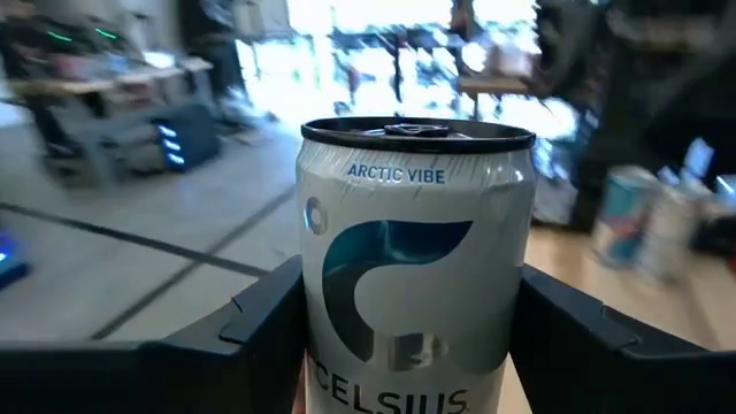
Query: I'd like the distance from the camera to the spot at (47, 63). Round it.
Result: 2.6 m
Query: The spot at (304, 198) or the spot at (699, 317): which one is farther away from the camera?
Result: the spot at (699, 317)
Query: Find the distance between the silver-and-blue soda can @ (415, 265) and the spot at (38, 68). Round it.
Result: 3.6 m
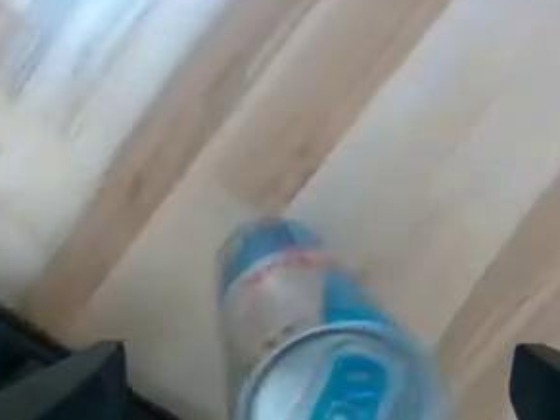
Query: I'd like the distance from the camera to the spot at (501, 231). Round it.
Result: 0.3 m
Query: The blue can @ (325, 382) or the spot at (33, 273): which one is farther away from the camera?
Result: the spot at (33, 273)
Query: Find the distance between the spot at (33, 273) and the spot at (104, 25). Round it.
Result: 0.1 m
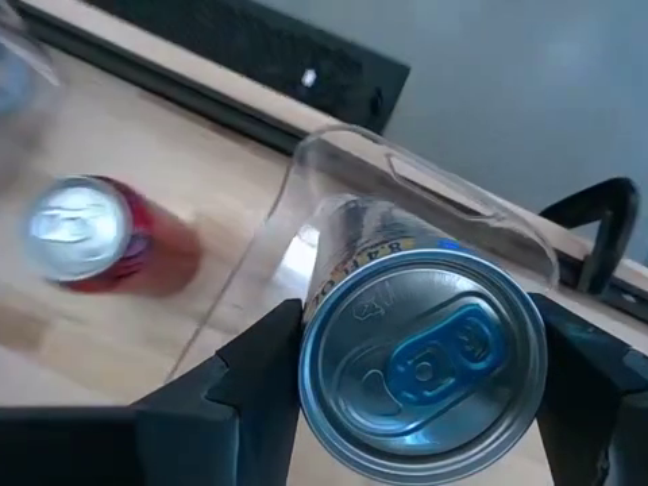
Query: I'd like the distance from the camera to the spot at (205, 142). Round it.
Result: 0.4 m
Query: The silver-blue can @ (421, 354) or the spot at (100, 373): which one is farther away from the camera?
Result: the spot at (100, 373)
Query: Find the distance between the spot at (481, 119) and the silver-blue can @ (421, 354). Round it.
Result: 1.3 m
